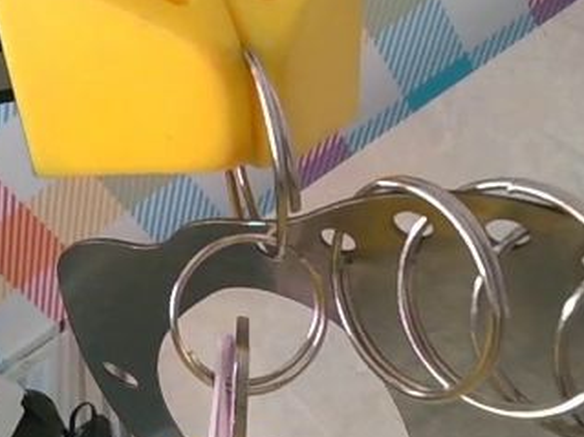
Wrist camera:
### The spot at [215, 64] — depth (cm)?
7.4 cm, roughly.

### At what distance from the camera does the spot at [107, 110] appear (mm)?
Maybe 83 mm.

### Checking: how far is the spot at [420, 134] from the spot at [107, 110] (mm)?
I'd say 727 mm.

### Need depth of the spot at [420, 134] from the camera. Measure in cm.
Estimated at 78.9 cm.

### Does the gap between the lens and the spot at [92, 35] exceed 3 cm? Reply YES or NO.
YES

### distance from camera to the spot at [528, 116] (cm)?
It's about 71.5 cm away.

